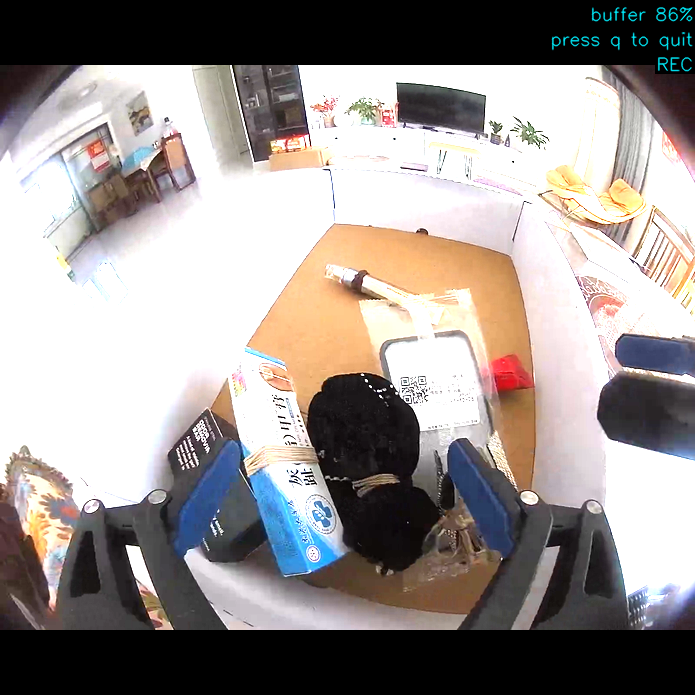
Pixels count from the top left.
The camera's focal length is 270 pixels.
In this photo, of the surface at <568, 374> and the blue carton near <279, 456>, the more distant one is the surface at <568, 374>.
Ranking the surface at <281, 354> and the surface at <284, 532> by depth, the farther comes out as the surface at <281, 354>.
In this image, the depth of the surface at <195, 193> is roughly 2369 mm.
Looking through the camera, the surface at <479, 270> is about 293 mm away.
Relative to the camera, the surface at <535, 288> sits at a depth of 227 mm.
